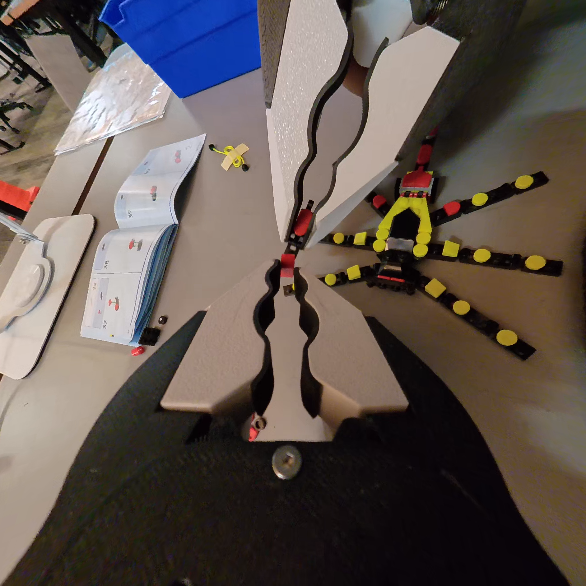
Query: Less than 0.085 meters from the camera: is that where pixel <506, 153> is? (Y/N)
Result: N.
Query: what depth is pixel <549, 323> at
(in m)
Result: Close to 0.134 meters.
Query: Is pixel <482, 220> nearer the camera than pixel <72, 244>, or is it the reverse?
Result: Going with pixel <482, 220>.
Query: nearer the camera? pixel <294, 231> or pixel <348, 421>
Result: Pixel <348, 421> is nearer.
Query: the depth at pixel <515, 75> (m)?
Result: That's 0.181 meters.
